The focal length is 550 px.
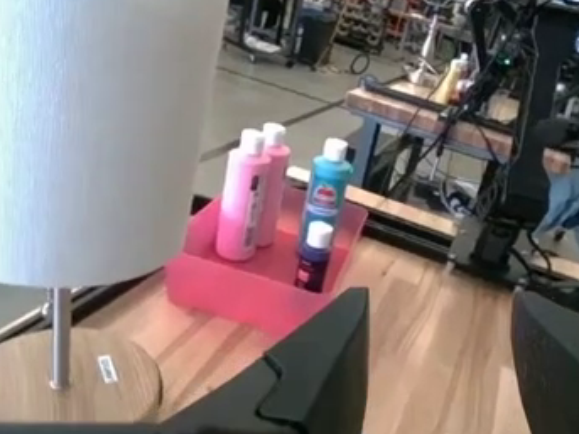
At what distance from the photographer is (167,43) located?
298 millimetres

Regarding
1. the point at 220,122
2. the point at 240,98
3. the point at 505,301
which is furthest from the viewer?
the point at 240,98

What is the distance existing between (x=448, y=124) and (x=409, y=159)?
1075 mm

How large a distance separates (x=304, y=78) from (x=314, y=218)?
185.51 inches

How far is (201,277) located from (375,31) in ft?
16.41

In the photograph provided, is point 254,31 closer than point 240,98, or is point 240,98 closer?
point 240,98

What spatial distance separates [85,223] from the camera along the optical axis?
1.042 ft

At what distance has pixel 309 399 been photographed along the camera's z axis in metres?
0.07

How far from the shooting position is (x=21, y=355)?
1.545 ft

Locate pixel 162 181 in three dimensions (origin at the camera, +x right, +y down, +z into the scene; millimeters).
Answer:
(-72, -21, 339)

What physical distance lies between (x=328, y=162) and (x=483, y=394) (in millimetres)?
334

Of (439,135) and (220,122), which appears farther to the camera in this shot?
(220,122)

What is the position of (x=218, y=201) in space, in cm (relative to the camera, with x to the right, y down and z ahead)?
(-8.4, -1.9, 70.5)

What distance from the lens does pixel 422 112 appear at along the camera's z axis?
184.1cm

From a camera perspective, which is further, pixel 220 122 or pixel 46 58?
pixel 220 122

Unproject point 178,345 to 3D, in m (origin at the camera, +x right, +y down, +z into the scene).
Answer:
(-0.105, 0.125, 0.557)

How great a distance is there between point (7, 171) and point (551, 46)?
673 mm

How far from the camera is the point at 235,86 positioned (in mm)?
4664

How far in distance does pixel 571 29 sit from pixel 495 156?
39.47 inches

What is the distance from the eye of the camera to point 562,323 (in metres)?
0.08

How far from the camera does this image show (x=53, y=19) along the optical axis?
0.894 feet

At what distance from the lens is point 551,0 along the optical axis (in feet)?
2.25

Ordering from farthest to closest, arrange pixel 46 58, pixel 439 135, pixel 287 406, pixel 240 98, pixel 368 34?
pixel 368 34 > pixel 240 98 > pixel 439 135 > pixel 46 58 > pixel 287 406
